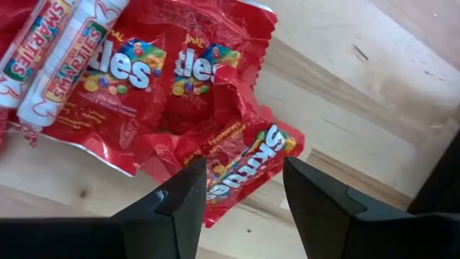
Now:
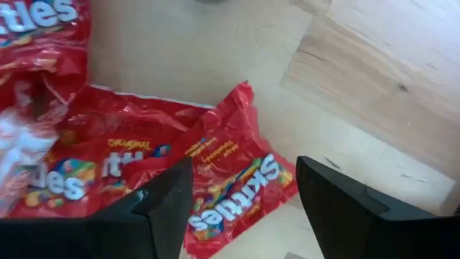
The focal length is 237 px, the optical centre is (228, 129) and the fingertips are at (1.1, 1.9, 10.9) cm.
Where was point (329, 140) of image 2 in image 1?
[357, 24]
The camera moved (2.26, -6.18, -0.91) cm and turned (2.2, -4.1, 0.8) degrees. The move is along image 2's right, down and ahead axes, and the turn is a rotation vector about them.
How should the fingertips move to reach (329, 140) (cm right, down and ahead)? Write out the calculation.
Same point in image 1: (357, 24)
Lens distortion: small
With the camera's turn undone = (357, 24) rotated by (-2.2, 4.1, -0.8) degrees = (376, 29)
Shift in y = 29 − 140 = -111 px
Pixels from centre = 29 − 129 = -100 px
Depth = (focal length × move down − pixels from centre × move ahead) / shift = (237 × (-6.18) − (-100) × (-0.91)) / (-111) = (-1464.66 − 91) / (-111) = -1555.66 / (-111) = 14.0 cm
Right of the camera = (x − centre x) × depth / focal length = (329 − 228) × 14.0 / 237 = 6.0 cm
Down from the camera = (y − centre y) × depth / focal length = (140 − 129) × 14.0 / 237 = 0.6 cm
Offset = (right, down, depth) − fingertips = (6.0, 0.6, 14.0) − (1.1, 1.9, 10.9) = (4.9, -1.3, 3.1) cm
Is that point where the fingertips would close? no
